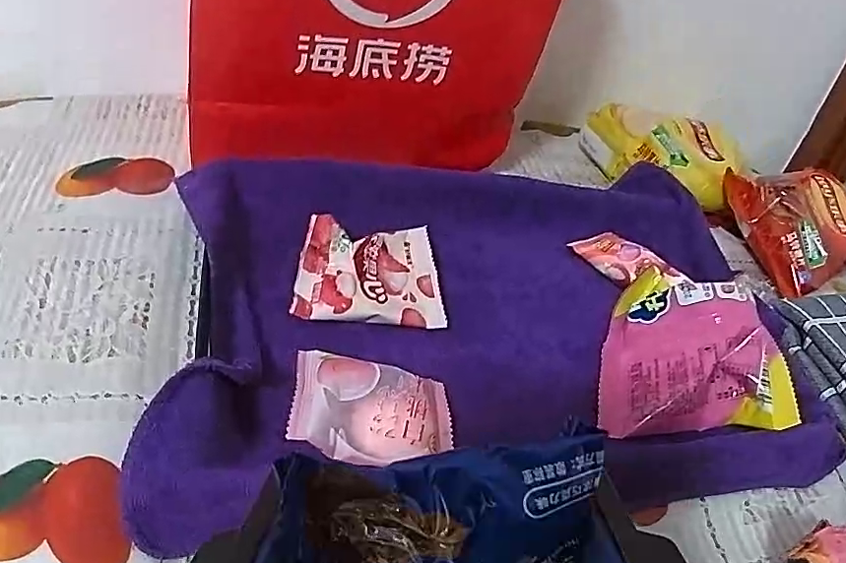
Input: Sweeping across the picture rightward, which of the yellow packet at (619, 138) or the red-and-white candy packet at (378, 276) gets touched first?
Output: the red-and-white candy packet
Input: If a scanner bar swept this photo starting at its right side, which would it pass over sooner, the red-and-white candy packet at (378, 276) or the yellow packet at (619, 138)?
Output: the yellow packet
